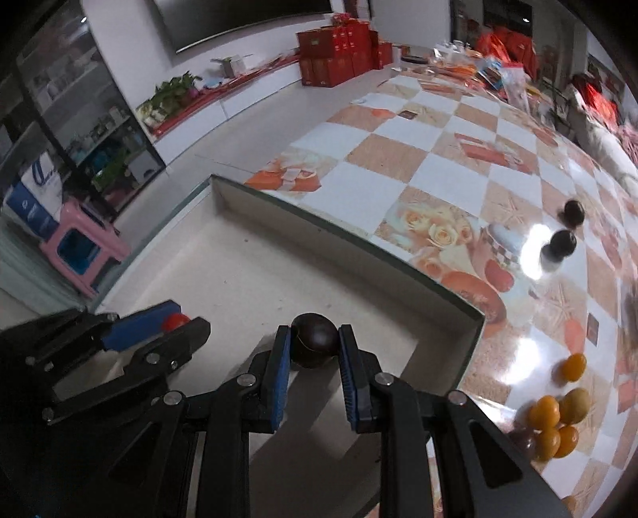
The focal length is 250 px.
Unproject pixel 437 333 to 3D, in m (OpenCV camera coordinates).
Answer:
(0.069, 0.034, 0.121)

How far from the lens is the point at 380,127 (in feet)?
0.78

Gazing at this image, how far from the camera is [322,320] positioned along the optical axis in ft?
0.38

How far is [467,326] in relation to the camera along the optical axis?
99mm

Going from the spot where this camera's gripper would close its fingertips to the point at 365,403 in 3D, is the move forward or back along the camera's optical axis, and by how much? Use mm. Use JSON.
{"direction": "back", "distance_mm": 60}

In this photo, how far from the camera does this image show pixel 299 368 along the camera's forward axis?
125mm

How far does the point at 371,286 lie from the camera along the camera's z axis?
137 mm

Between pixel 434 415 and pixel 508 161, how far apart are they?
27.7 cm

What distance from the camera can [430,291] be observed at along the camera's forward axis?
106 mm

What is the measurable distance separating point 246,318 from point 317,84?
227.8 centimetres

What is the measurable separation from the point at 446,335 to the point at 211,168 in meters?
1.44

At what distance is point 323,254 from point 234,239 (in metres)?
0.07

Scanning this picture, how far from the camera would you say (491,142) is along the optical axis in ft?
0.68

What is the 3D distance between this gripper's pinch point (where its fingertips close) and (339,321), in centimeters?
1.8

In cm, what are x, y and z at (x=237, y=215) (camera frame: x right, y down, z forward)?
(-6.1, -4.6, 18.7)

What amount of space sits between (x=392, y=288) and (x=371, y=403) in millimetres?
69

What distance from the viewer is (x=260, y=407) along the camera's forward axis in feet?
0.23

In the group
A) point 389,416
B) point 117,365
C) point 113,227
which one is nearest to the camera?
point 389,416

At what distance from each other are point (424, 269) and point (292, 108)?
1803 mm

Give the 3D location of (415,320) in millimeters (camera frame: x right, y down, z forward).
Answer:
(57, 27, 127)

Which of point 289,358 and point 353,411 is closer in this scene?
point 353,411

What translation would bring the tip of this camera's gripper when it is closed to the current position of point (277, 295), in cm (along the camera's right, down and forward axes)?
(-2.3, -2.2, 2.0)

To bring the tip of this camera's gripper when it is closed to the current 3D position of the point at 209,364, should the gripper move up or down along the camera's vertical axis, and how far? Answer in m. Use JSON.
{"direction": "down", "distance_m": 0.019}

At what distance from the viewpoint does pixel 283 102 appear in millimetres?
1564

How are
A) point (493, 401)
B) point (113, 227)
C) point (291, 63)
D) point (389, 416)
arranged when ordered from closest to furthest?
point (389, 416) < point (493, 401) < point (113, 227) < point (291, 63)

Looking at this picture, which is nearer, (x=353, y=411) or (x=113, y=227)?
(x=353, y=411)
